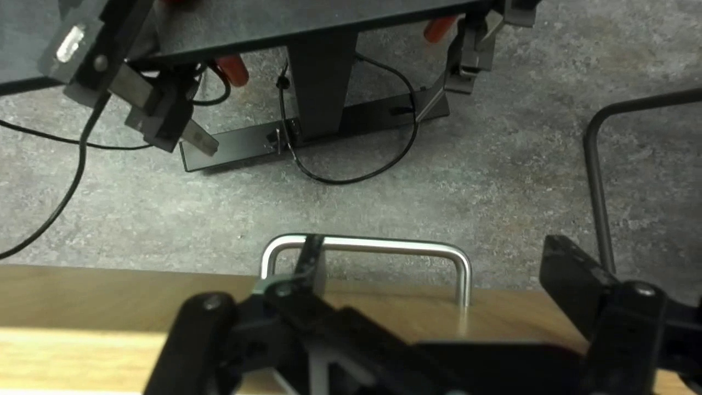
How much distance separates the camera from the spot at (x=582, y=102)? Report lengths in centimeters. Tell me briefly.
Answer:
Its depth is about 101.5 cm.
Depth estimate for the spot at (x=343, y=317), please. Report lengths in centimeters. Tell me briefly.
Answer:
Looks like 9.5 cm.
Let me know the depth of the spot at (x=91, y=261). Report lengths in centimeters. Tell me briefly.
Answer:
92.6 cm, roughly.
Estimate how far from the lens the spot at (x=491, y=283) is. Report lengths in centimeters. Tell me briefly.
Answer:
That's 95.4 cm.
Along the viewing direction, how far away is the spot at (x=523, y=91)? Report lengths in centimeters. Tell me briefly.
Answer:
About 100.7 cm from the camera.
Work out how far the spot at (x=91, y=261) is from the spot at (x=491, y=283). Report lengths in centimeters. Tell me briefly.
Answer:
It's about 93.1 cm.
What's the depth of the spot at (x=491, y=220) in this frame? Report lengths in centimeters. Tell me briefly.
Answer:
About 97.0 cm from the camera.
